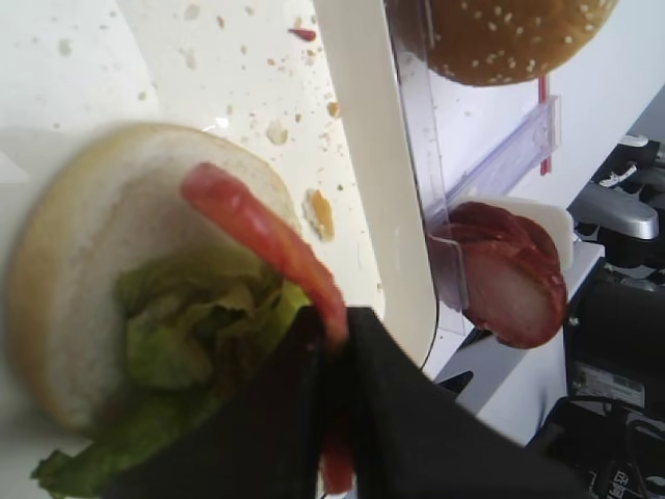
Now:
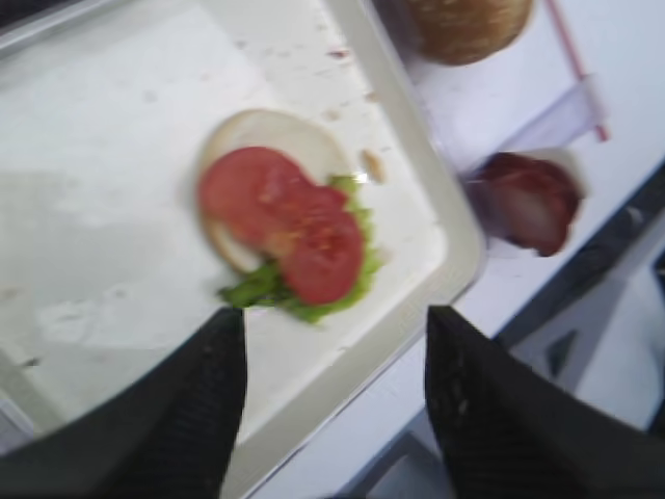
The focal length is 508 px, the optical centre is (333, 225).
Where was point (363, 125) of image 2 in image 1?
[320, 151]
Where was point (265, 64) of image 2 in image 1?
[183, 36]
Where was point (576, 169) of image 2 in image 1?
[564, 241]
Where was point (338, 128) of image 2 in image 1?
[284, 156]
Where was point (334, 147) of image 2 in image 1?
[284, 194]
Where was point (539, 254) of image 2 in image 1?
[509, 343]
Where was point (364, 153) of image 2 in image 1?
[312, 196]
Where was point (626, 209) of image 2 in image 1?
hidden
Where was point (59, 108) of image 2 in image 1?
out of view
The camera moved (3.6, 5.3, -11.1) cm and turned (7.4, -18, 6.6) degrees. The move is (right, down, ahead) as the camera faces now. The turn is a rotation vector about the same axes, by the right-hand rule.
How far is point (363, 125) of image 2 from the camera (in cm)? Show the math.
Match in image 1: (320, 151)
Lens distortion: small
Corrected for the turn = (320, 151) rotated by (-7.4, 18, -6.6) degrees = (478, 208)
Shift in x = 478 - 363 = 115 px
Pixels from centre = 478 - 333 = 145 px
Depth = (focal length × move right - pixels from centre × move ahead) / shift = (508 × 3.6 - 145 × (-11.1)) / 115 = (1828.8 - (-1609.5)) / 115 = 3438.3 / 115 = 29.9 cm
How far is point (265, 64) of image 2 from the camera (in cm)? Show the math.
Match in image 1: (183, 36)
Lens distortion: small
Corrected for the turn = (183, 36) rotated by (-7.4, 18, -6.6) degrees = (334, 123)
Shift in x = 334 - 265 = 69 px
Pixels from centre = 334 - 333 = 1 px
Depth = (focal length × move right - pixels from centre × move ahead) / shift = (508 × 3.6 - 1 × (-11.1)) / 69 = (1828.8 - (-11.1)) / 69 = 1839.9 / 69 = 26.7 cm
